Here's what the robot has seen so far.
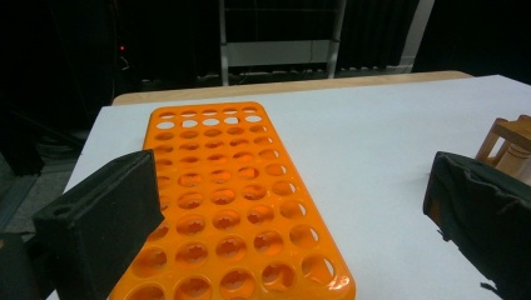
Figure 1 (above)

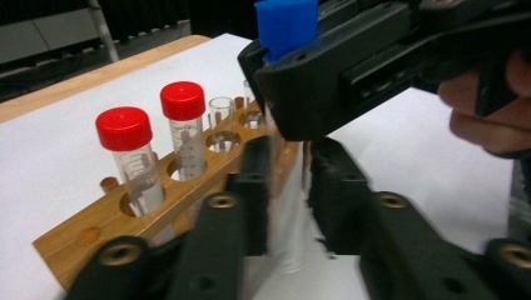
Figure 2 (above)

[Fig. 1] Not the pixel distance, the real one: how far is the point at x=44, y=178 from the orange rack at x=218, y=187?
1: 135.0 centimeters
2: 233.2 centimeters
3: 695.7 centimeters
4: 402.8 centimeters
1
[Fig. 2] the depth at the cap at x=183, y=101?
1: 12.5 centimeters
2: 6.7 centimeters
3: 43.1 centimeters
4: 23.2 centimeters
1
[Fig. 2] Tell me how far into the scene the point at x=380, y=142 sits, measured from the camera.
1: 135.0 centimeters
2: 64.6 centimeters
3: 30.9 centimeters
3
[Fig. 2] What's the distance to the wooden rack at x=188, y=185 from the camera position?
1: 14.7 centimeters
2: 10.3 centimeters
1
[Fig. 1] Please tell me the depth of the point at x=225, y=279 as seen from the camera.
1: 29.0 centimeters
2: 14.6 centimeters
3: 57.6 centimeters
2
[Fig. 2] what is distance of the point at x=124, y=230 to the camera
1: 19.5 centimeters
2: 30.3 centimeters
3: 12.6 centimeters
3
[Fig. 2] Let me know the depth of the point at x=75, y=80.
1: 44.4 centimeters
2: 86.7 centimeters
1
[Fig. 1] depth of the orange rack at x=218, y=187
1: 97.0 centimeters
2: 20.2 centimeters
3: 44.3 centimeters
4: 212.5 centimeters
2
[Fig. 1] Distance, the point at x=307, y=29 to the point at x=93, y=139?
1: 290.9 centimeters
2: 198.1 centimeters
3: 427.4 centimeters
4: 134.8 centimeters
2
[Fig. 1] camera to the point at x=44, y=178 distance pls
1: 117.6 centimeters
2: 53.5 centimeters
1
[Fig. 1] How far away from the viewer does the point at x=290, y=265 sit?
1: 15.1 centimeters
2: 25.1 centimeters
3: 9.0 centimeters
1
